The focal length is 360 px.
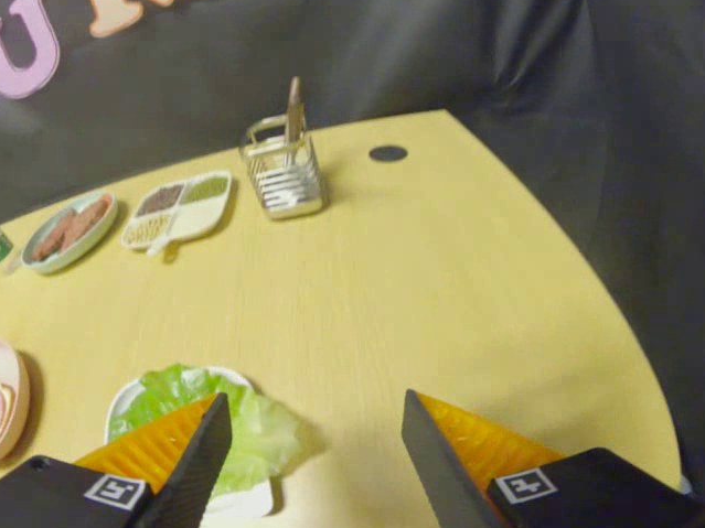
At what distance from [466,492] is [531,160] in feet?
2.641

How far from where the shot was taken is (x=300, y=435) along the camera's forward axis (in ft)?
0.743

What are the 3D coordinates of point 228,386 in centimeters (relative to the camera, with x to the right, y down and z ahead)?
(-9.0, 10.5, 24.4)

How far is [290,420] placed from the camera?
9.07 inches

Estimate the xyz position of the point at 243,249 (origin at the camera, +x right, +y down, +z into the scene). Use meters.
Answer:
(-0.127, -0.019, 0.407)

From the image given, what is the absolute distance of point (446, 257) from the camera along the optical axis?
35.5 cm

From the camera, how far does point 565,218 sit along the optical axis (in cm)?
80.1

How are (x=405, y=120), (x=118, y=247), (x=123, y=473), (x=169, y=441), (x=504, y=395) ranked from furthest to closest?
1. (x=405, y=120)
2. (x=118, y=247)
3. (x=504, y=395)
4. (x=169, y=441)
5. (x=123, y=473)

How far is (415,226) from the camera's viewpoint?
0.399 metres

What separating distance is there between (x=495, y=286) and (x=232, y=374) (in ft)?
0.802

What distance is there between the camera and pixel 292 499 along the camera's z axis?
187 millimetres

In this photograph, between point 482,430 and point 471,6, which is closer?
point 482,430

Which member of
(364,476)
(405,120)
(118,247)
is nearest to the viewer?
(364,476)

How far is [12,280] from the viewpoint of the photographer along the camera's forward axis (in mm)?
436

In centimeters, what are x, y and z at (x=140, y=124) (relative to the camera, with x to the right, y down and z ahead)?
(-44.6, -34.4, 62.1)

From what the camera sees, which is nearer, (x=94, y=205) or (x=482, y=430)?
(x=482, y=430)

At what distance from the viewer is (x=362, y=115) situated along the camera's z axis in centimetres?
65.7

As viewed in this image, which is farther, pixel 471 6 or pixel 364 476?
pixel 471 6

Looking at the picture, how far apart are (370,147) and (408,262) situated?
31.0 centimetres

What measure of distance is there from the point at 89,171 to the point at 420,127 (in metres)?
0.753

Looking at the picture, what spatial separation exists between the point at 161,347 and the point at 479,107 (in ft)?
2.381

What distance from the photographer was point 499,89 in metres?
0.615

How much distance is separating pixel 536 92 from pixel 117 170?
0.950 metres
